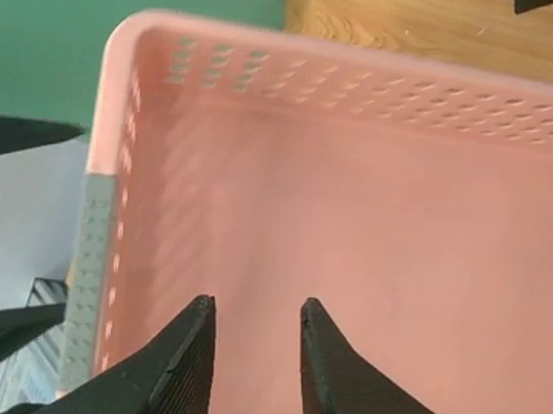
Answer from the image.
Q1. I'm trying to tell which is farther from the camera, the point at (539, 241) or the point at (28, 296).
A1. point at (28, 296)

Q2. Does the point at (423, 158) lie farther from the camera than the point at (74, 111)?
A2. nope

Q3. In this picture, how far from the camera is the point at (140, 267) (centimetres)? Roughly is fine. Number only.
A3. 27

